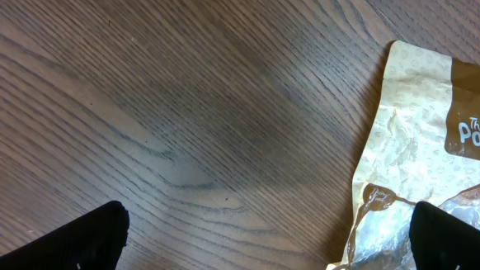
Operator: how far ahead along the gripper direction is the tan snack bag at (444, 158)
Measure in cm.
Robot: 10 cm
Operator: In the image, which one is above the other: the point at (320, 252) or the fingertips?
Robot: the fingertips
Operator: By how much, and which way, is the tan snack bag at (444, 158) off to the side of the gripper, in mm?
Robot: right 134 mm
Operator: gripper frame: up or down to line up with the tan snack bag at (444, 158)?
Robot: down
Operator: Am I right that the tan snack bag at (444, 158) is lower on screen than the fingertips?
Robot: no
